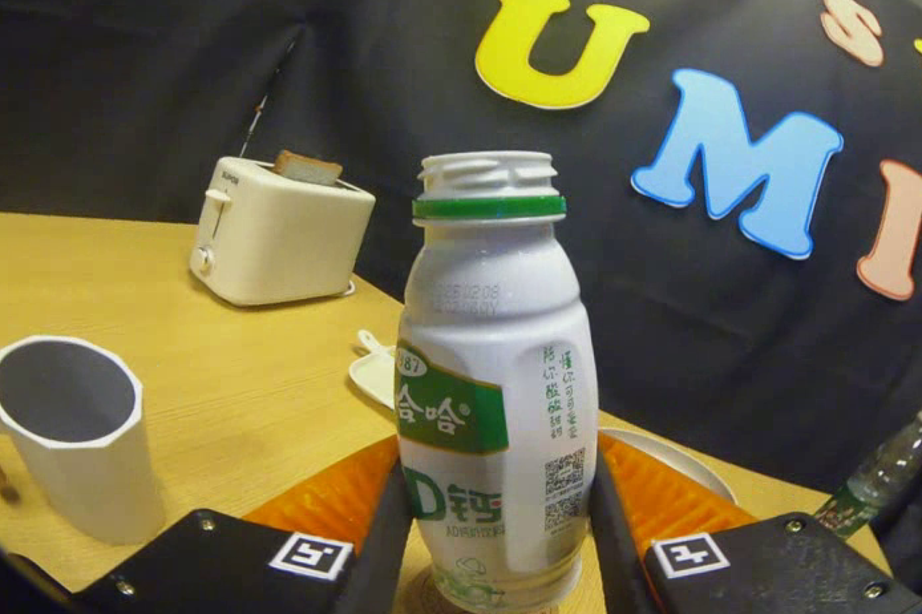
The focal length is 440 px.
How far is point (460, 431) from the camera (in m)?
0.096
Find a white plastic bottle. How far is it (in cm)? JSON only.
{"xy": [493, 334], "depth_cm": 9.4}
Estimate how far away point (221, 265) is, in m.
0.430
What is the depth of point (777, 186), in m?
0.648
